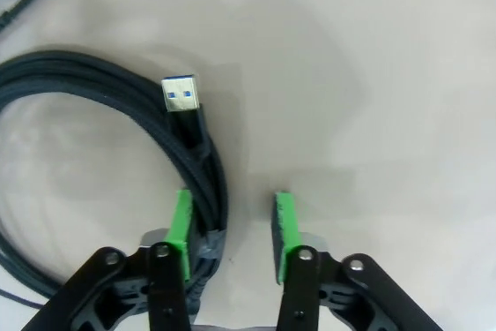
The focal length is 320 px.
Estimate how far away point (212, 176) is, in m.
0.14
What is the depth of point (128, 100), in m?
0.12
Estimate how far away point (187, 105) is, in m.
0.12
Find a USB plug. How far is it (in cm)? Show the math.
Position in the image: (180, 88)
Opposite edges: (177, 76), (183, 110)
Span in pixels = sqrt((183 - 177)**2 + (110 - 76)**2) = 35 px
Real span ~ 1.4 cm
Depth = focal length * real span / span in pixels = 320 * 1.4 / 35 = 12.8 cm
